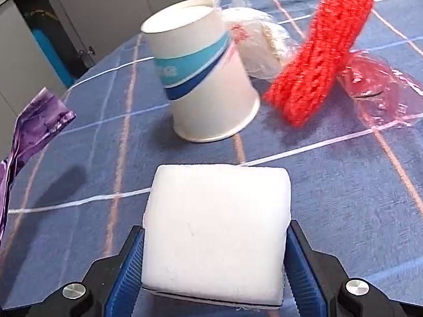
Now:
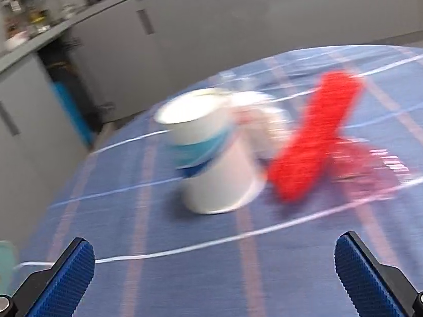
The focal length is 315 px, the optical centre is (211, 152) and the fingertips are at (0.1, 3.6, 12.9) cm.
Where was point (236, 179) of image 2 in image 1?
[234, 101]
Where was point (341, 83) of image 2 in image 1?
out of view
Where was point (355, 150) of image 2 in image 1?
[369, 67]
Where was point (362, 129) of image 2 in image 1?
[372, 53]
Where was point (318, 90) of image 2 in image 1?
[324, 2]
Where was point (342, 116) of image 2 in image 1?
[352, 29]
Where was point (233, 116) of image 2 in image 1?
[227, 28]
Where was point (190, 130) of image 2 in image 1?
[179, 39]
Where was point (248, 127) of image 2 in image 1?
[244, 44]
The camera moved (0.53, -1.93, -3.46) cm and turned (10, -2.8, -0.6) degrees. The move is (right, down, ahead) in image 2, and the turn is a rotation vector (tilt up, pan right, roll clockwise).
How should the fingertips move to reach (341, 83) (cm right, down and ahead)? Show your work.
In image 1: out of view, so can't triangulate
Depth ≈ 22.2 cm
Right of the camera ≈ 10.0 cm
Down from the camera ≈ -5.3 cm
From the fingertips = (right, down, depth) − fingertips = (10.0, -5.3, 22.2) − (0.1, 3.6, 12.9) = (9.9, -8.9, 9.3) cm
Between the fingers? no
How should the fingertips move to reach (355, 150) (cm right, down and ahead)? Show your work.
In image 1: (369, 67)
Lens distortion: too large to triangulate
Depth ≈ 20.2 cm
Right of the camera ≈ 10.0 cm
Down from the camera ≈ -0.1 cm
From the fingertips = (right, down, depth) − fingertips = (10.0, -0.1, 20.2) − (0.1, 3.6, 12.9) = (9.9, -3.7, 7.3) cm
Between the fingers? no
